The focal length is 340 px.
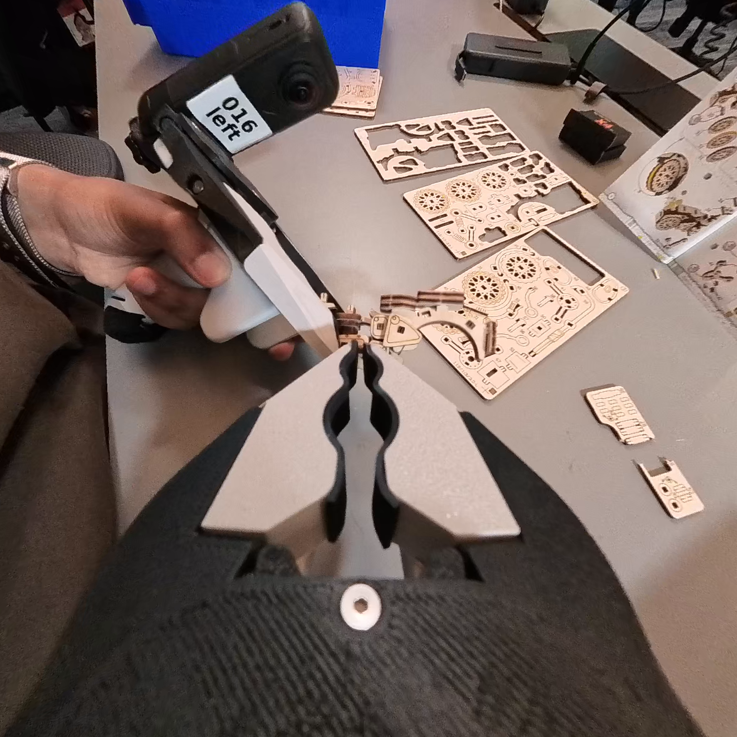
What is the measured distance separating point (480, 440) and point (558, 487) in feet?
0.497

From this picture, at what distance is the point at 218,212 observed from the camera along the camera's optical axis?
0.148m

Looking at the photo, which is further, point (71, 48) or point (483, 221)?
point (71, 48)

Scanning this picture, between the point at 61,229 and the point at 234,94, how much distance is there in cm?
12.3

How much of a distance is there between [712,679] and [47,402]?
36.5 cm

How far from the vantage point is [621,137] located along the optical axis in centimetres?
34.6

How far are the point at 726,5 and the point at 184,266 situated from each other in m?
2.468

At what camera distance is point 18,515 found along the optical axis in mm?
143

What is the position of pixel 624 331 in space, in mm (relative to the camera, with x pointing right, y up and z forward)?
(193, 27, 258)

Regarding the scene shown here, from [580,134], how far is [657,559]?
39.3 centimetres

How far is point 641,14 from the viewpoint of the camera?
177.3cm

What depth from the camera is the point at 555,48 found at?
43.4cm

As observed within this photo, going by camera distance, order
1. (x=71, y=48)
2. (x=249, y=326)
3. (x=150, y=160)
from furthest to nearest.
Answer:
1. (x=71, y=48)
2. (x=150, y=160)
3. (x=249, y=326)

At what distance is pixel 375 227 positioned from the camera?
29.6cm

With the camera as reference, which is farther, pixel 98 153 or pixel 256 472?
pixel 98 153

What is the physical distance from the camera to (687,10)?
1649 millimetres

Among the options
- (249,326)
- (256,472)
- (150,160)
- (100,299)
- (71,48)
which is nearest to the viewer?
(256,472)

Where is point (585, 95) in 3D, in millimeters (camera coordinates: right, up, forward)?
(260, 326, 414)

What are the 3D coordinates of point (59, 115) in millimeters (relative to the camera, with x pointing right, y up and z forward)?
(-1203, 981, 1302)

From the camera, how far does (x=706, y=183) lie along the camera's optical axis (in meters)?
0.262

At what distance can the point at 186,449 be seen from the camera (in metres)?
0.197

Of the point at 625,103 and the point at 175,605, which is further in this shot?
the point at 625,103

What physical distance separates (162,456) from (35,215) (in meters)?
0.152
